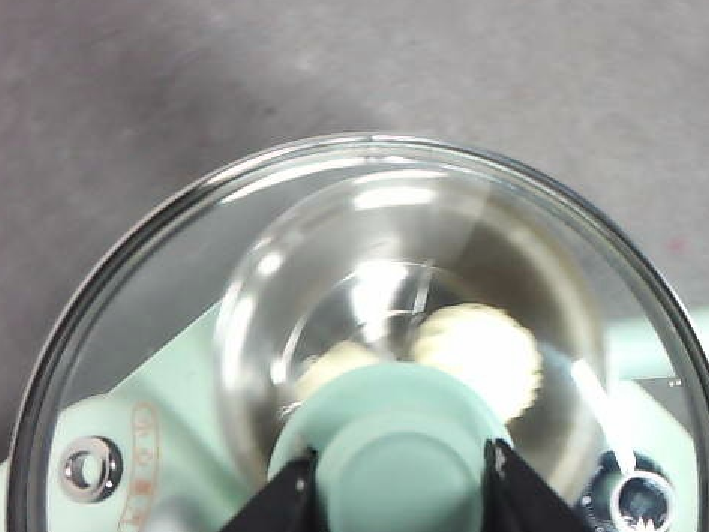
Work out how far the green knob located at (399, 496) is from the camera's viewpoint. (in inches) 4.0 in
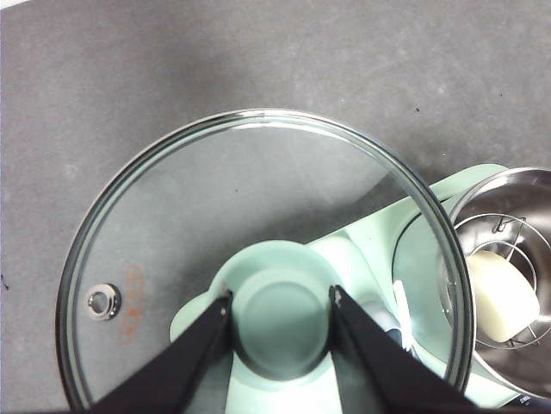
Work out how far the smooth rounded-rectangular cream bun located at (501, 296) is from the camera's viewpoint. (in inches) 10.8 in
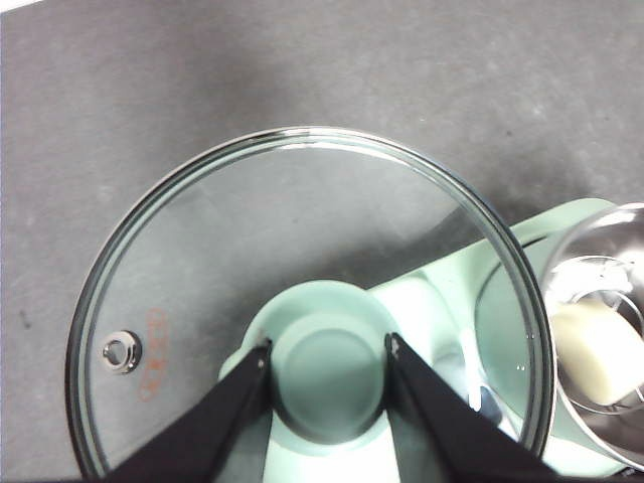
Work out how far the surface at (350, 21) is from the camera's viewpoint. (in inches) 17.8 in
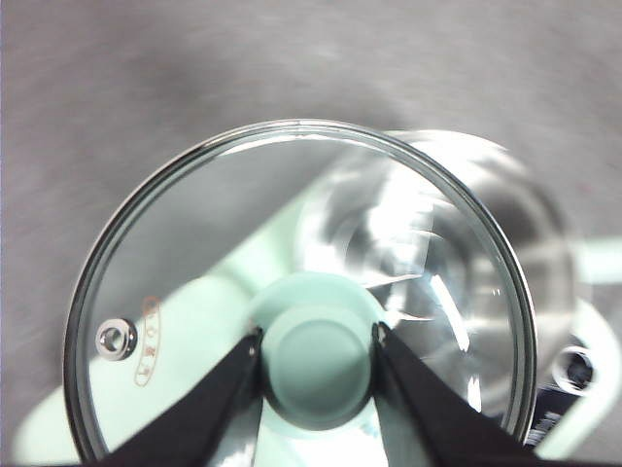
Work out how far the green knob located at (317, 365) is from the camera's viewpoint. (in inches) 4.1 in
